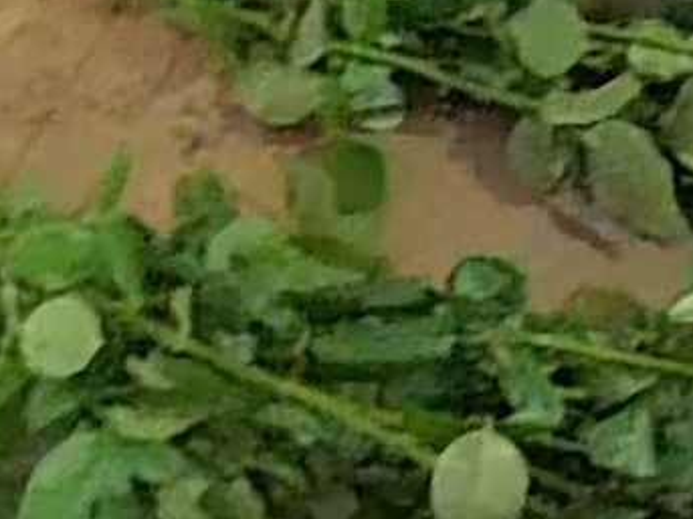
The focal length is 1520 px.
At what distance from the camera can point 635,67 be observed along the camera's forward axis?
32.40 inches

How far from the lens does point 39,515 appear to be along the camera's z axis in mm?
676

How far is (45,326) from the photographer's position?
68.9 cm

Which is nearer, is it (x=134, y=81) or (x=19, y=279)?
(x=19, y=279)

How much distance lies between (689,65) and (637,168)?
8.5 cm

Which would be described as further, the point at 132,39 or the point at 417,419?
the point at 132,39

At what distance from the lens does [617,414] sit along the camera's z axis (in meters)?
0.653

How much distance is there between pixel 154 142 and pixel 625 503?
0.353 metres

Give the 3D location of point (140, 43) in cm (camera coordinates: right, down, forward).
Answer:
(-12.0, -12.7, 90.9)

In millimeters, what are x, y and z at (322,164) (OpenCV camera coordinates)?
(-13, -53, 850)

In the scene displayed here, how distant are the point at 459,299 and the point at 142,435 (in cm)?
15.3

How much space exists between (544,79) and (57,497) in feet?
1.110

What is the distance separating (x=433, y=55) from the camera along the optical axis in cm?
85.3

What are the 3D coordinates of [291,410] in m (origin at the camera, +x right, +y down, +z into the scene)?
(-0.023, 0.065, 0.663)

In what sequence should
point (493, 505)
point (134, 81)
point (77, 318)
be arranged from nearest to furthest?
point (493, 505)
point (77, 318)
point (134, 81)

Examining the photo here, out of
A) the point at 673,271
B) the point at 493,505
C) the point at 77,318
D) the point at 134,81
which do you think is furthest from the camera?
the point at 134,81

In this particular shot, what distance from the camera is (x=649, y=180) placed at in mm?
781

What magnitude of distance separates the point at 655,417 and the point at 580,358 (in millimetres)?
48

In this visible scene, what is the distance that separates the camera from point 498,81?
84.7cm

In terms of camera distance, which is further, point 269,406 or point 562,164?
point 562,164

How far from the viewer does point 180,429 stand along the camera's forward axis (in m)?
0.692

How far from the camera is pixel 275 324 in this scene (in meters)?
0.704

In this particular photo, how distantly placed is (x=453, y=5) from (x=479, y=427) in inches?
11.82
